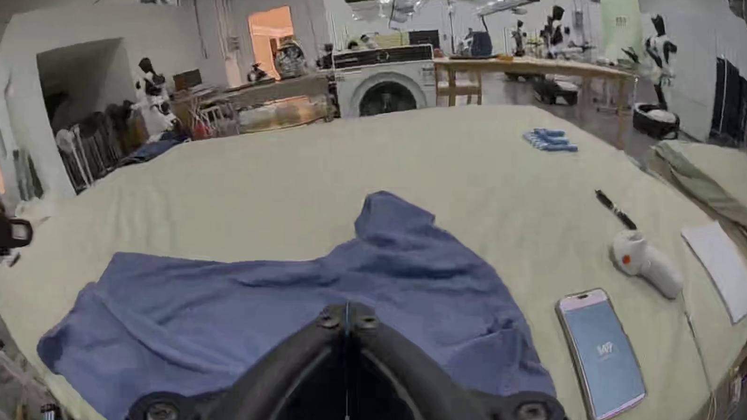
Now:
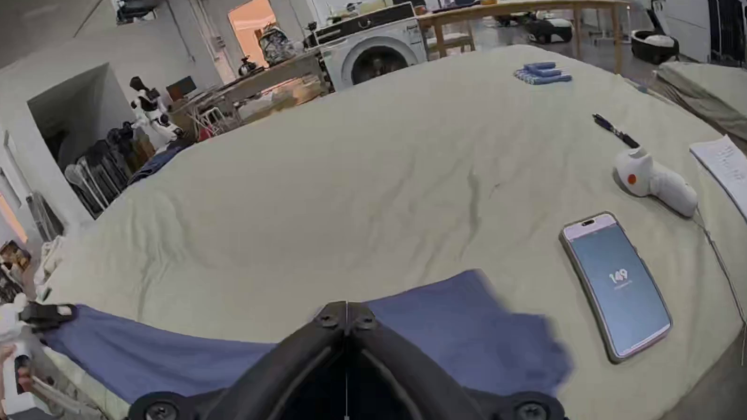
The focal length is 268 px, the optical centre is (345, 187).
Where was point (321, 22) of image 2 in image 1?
[337, 45]
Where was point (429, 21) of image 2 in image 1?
[444, 66]
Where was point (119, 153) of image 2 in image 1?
[113, 130]
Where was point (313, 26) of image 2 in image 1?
[329, 48]
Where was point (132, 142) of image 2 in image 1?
[128, 122]
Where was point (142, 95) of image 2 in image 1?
[148, 78]
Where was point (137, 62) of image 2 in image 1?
[151, 44]
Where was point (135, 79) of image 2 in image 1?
[145, 60]
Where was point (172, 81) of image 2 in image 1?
[181, 71]
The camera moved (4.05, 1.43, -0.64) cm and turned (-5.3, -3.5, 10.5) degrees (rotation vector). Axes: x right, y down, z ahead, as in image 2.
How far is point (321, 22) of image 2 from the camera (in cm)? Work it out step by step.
In image 1: (337, 45)
Lens distortion: too large to triangulate
Depth ≈ 605.7 cm
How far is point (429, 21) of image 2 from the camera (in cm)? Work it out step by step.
In image 1: (444, 66)
Lens distortion: too large to triangulate
Depth ≈ 132.8 cm
